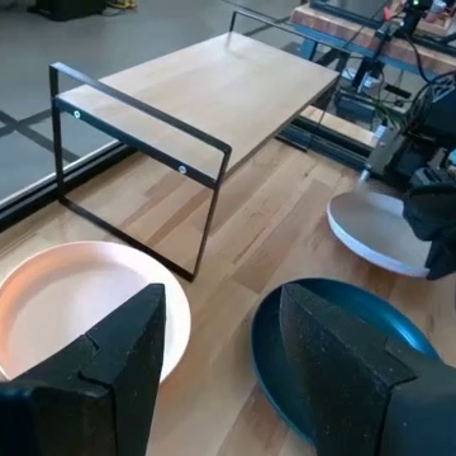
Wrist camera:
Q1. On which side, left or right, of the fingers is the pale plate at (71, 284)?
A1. left

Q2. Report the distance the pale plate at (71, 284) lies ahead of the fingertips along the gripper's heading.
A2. Around 29.1 centimetres forward.

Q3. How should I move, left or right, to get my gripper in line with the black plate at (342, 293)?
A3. Should be right.

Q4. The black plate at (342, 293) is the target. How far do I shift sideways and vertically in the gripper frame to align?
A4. It's 16.0 centimetres right and 16.9 centimetres down.

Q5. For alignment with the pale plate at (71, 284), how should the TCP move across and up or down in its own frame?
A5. You'd move 13.8 centimetres left and 14.5 centimetres down.

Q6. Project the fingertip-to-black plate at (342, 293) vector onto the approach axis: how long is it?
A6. Around 31.6 centimetres to go.

